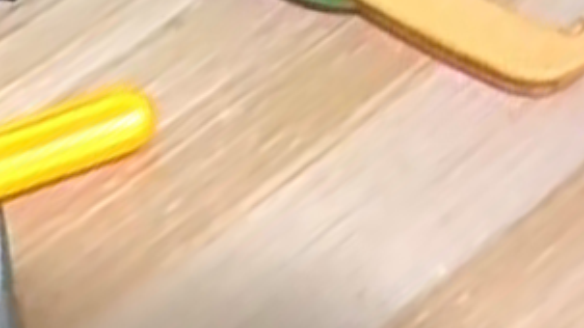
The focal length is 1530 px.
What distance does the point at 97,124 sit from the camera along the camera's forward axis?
383 millimetres

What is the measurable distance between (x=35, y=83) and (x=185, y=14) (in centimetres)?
4.5

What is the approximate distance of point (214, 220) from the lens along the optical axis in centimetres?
38.7

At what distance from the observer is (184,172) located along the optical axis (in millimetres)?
394

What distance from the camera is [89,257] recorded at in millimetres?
381

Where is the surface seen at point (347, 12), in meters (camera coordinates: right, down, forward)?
(0.015, -0.042, 0.423)

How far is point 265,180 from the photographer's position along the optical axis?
39.3cm

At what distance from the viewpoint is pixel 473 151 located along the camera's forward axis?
402 mm

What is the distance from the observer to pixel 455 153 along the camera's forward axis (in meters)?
0.401

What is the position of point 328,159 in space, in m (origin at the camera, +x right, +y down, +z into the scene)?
(0.009, -0.001, 0.398)

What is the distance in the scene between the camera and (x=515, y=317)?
375mm

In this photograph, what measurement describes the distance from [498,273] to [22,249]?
0.119m

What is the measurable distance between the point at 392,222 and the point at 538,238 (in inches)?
1.47

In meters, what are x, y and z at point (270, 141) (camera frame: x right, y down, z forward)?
(-0.006, -0.006, 0.400)

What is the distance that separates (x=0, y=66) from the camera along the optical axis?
1.356 ft
